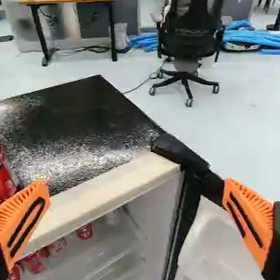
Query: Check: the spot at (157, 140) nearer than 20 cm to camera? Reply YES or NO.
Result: NO
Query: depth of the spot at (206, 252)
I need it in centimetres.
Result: roughly 36.4 cm
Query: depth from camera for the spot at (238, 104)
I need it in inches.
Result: roughly 78.3 in
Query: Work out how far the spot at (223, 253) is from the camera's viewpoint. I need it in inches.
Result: roughly 14.0 in
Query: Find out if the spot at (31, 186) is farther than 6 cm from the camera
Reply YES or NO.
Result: YES
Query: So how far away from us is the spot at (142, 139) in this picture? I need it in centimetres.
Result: roughly 40.4 cm
